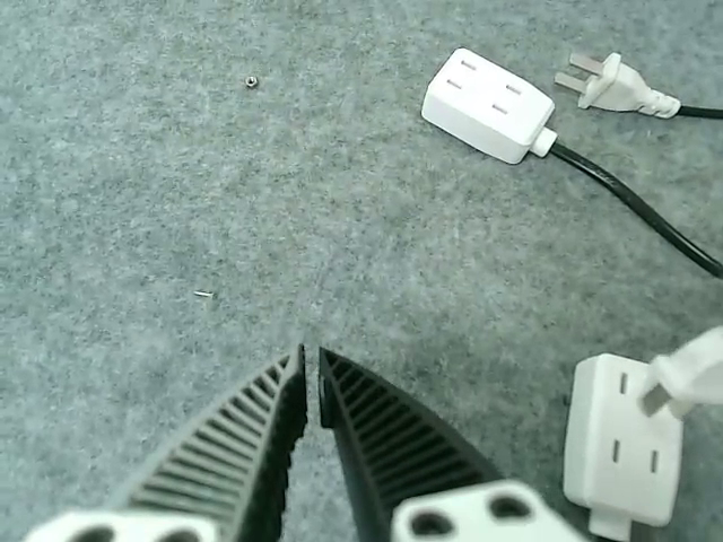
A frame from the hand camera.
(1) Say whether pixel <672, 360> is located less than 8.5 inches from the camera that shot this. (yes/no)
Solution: Yes.
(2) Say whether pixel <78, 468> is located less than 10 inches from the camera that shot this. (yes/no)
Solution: Yes.
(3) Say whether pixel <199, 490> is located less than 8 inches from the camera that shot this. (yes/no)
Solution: Yes.
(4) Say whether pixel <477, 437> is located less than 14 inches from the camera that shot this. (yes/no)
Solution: Yes.
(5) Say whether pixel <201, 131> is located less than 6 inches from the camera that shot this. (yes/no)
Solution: No.
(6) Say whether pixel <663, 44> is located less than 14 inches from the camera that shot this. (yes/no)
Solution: Yes.
